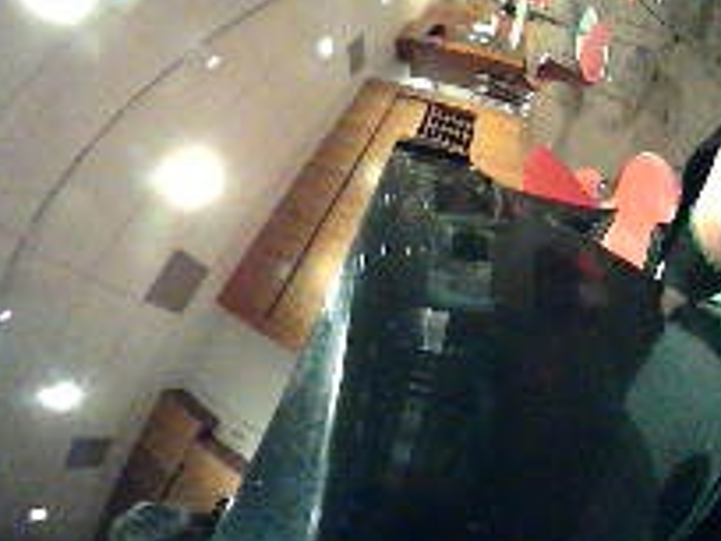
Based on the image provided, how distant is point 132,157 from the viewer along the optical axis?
4.384ft

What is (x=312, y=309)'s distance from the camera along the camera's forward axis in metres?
2.980

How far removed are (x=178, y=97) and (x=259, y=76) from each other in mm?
798

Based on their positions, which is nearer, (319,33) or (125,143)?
(125,143)

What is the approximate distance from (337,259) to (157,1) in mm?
2805

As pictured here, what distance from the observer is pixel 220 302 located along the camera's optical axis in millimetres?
2961

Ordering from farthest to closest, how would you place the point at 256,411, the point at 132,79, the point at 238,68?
the point at 256,411
the point at 238,68
the point at 132,79

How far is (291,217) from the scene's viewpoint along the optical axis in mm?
3086

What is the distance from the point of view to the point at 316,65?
2.317 m

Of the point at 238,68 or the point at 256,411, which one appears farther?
the point at 256,411

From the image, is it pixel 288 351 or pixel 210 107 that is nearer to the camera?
pixel 210 107

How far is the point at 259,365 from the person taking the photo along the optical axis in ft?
9.523

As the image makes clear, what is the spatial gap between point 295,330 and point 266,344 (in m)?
0.365

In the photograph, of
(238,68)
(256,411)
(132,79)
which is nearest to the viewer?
(132,79)

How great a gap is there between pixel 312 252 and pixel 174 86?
213.1cm

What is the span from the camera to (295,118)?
2.528m

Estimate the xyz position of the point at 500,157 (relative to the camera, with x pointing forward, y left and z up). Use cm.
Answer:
(298.3, -176.1, 132.5)

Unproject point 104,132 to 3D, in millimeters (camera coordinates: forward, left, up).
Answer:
(1074, 1547, 728)

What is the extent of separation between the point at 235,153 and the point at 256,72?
74.9 cm

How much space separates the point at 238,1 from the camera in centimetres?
123.7

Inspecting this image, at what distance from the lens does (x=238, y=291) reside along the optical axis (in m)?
2.972

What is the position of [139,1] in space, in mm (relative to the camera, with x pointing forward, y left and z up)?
(734, 1279, 1434)

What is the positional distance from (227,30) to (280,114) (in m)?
1.022
